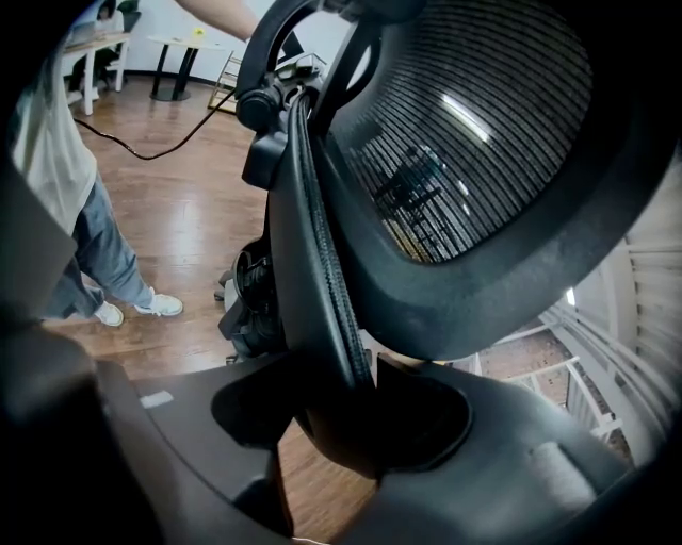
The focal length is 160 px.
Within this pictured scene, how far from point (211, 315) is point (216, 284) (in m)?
0.194

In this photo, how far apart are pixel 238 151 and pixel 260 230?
1.038 m

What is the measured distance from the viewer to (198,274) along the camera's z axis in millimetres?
790

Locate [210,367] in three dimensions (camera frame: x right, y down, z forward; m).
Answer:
(-0.732, 0.517, 0.659)

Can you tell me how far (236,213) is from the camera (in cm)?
108.0

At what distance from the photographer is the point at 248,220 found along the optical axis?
1141 mm

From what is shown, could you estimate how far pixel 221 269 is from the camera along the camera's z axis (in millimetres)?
894

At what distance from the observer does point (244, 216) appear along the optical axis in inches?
44.33

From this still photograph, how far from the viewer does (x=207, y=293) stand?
793 mm

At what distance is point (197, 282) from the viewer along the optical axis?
771 mm

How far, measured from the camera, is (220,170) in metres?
1.068

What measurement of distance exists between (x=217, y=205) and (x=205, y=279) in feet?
1.934

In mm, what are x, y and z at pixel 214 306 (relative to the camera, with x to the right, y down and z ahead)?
(-769, 192, 801)

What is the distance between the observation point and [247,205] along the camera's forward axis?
1176mm

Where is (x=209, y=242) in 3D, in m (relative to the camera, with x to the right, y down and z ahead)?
(-0.899, -0.214, 0.884)
